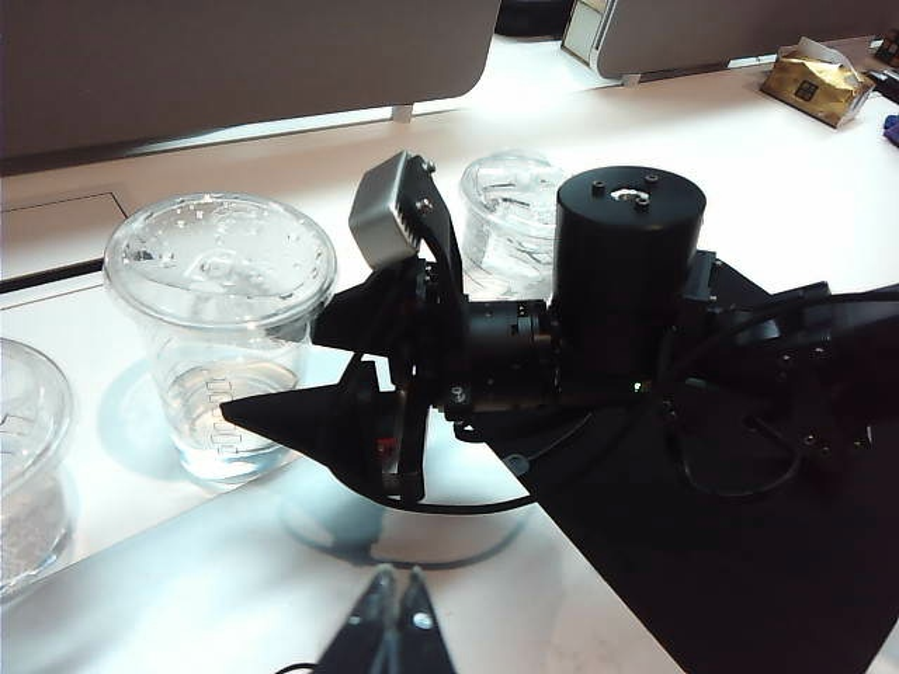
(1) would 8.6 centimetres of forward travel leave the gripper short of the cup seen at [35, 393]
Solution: yes
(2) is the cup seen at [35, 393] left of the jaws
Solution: yes
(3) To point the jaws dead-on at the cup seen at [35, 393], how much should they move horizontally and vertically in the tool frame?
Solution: 16.1 centimetres to the left, 6.3 centimetres down
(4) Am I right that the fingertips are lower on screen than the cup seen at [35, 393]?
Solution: yes
